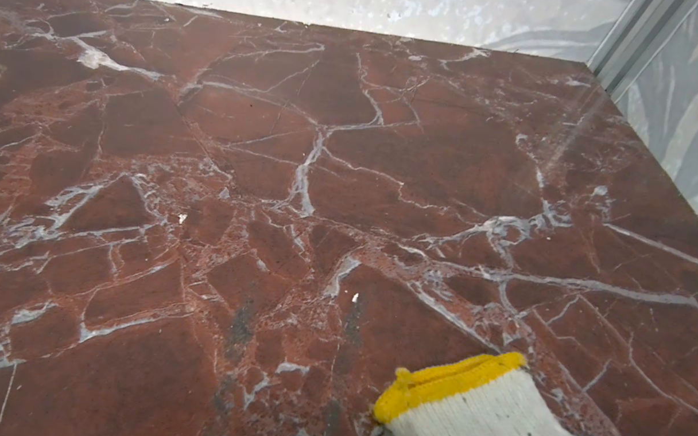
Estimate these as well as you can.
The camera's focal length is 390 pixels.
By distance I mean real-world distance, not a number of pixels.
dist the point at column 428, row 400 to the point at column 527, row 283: 102 millimetres
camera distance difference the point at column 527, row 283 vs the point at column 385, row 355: 52 millimetres
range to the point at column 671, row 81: 424 millimetres
